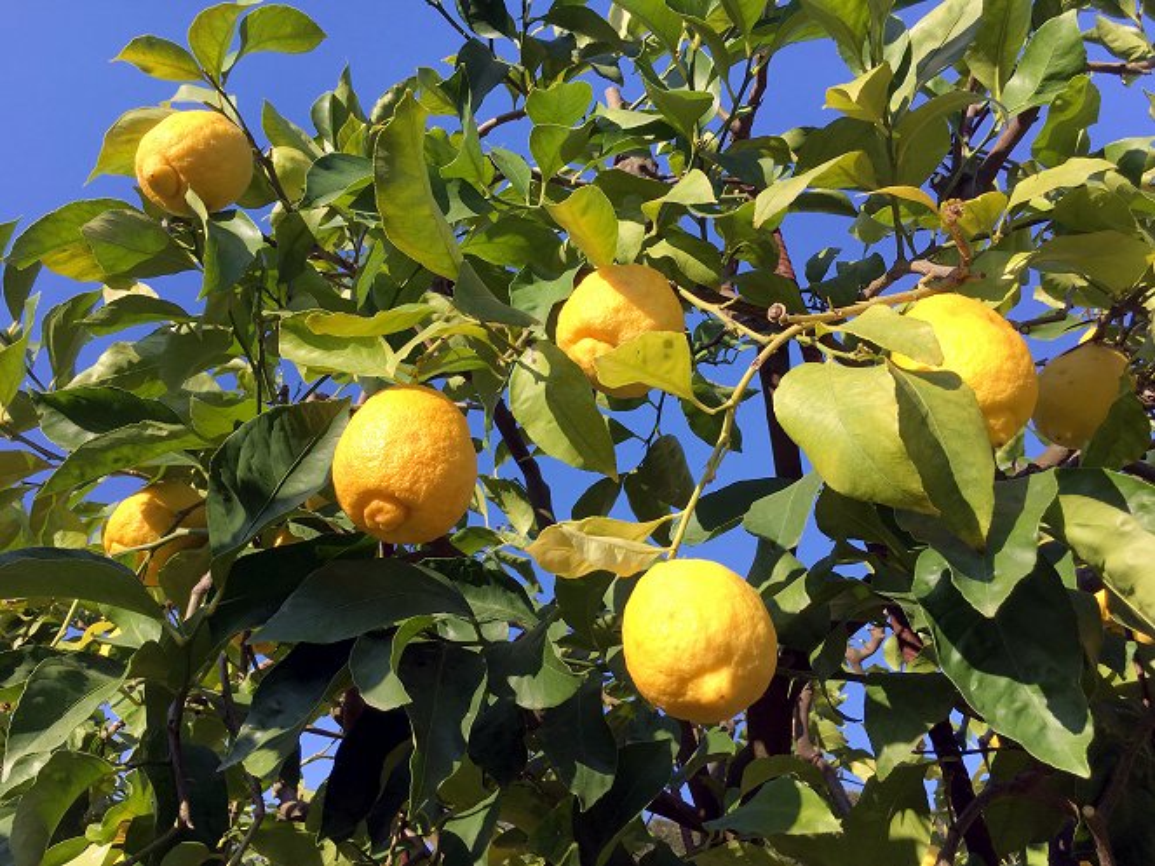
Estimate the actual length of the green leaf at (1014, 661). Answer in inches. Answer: 4.6in or so.
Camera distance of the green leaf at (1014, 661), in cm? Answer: Depth: 72.1cm.
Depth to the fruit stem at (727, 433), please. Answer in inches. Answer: Close to 29.4in.
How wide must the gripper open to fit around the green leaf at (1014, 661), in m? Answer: Approximately 0.058m.
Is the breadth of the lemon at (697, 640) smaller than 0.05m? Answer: no
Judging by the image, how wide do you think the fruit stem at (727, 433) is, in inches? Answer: Something like 0.2in.
